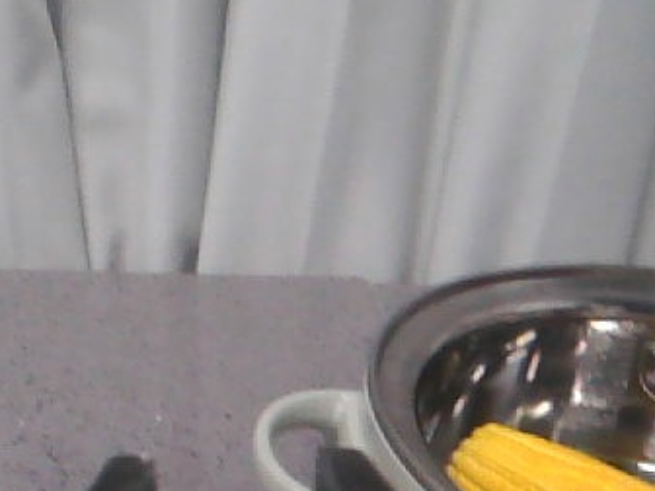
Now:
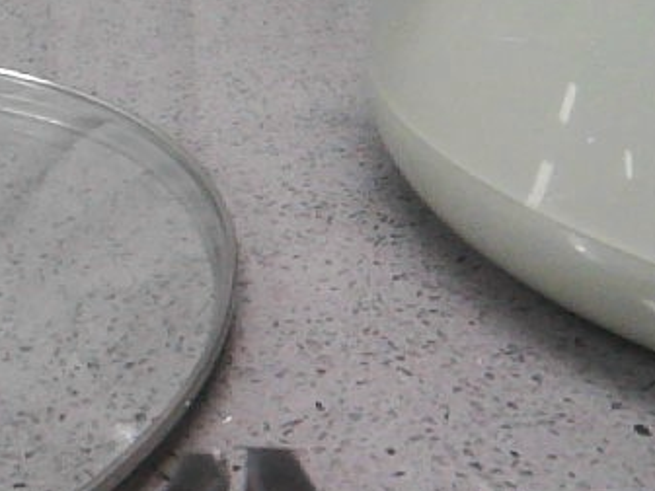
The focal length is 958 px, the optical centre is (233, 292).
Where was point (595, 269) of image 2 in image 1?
out of view
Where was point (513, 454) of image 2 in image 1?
out of view
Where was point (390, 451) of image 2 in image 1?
out of view
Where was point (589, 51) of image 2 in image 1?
out of view
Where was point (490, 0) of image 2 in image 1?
out of view
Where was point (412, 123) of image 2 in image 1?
out of view
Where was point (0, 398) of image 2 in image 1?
out of view
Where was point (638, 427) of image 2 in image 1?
out of view
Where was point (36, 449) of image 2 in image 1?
out of view
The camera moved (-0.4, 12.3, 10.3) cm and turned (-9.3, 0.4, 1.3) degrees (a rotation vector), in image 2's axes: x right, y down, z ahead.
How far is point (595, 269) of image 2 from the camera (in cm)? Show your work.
Same point in image 1: out of view, so can't triangulate
Depth ≈ 19.4 cm
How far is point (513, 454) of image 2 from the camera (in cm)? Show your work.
Same point in image 1: out of view, so can't triangulate
Depth ≈ 19.4 cm
